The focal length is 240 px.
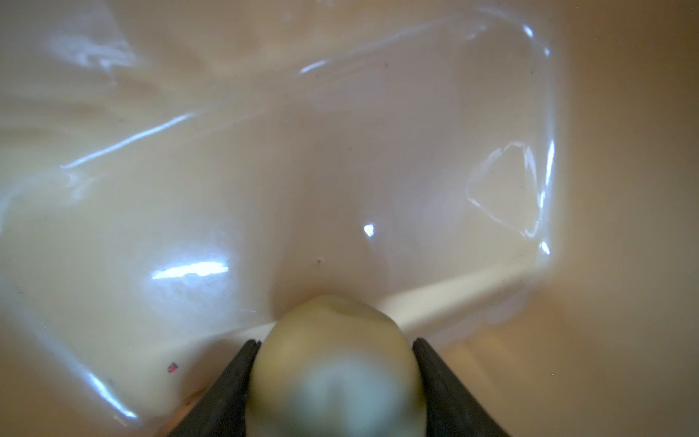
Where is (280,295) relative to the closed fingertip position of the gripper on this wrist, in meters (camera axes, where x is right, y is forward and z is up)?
(-0.026, 0.014, 0.017)

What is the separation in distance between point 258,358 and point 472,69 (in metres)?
0.121

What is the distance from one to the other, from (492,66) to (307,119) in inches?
2.83

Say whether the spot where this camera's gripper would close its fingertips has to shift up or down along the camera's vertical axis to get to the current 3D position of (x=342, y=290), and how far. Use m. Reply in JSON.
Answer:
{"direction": "up", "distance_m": 0.018}

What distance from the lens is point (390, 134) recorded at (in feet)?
0.308

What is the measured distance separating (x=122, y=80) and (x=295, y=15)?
0.181 ft

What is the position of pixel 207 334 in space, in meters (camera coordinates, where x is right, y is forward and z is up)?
(-0.058, 0.108, -0.049)

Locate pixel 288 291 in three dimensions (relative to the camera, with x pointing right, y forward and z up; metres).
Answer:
(-0.022, 0.109, -0.032)

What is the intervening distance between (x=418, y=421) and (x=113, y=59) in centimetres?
13.4

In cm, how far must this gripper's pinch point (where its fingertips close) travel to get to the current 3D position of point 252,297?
4.3

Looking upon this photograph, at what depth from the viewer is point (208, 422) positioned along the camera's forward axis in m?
0.060

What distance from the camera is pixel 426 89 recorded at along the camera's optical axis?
90 mm

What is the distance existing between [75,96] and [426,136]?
0.376ft

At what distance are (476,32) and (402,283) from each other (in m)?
0.099

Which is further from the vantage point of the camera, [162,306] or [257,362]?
[162,306]

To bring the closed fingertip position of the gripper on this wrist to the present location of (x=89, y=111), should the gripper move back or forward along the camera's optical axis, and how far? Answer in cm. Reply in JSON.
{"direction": "back", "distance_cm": 2.2}

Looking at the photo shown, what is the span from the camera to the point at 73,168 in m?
0.078

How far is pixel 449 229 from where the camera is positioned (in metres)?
0.113

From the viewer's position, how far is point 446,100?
0.093 metres

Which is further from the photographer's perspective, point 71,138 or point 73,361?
point 73,361

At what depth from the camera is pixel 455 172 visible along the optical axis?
104 millimetres

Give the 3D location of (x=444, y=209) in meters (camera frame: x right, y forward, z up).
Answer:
(0.048, 0.109, 0.002)

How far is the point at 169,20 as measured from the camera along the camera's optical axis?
71 millimetres

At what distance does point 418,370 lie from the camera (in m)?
0.081

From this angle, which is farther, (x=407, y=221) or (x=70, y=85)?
(x=407, y=221)
